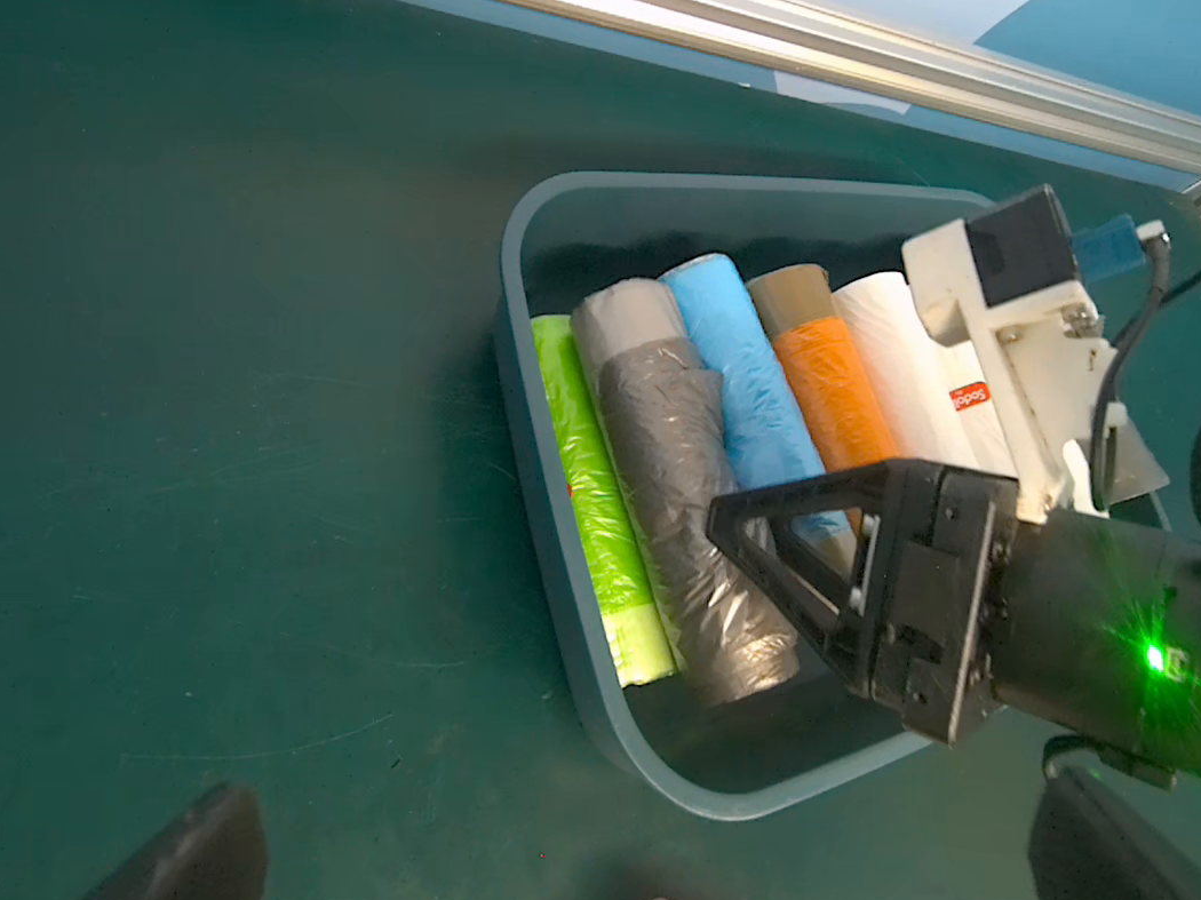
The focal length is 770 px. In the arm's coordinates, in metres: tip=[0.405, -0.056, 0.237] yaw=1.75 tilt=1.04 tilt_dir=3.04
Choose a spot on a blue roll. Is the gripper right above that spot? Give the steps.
Blue roll: pixel (765, 432)
Spot straight below the gripper: (376, 808)
Error right in the image: about 0.117 m
Error up in the image: about 0.119 m
Image right, in the arm's axes = (cos(yaw), sin(yaw)) = (cos(1.75), sin(1.75)) = (-0.178, 0.984)
Image up, in the arm's axes = (-sin(yaw), cos(yaw)) = (-0.984, -0.178)
Move = error right * image right + error up * image up = 0.117 * (-0.178, 0.984) + 0.119 * (-0.984, -0.178) = (-0.138, 0.094) m
Target = tip + move = (0.405, -0.056) + (-0.138, 0.094) = (0.267, 0.038) m
Distance to move = sqrt((-0.138)^2 + 0.094^2) = 0.167 m
Lined up (within 0.02 m)? 0.167 >= 0.02, so no
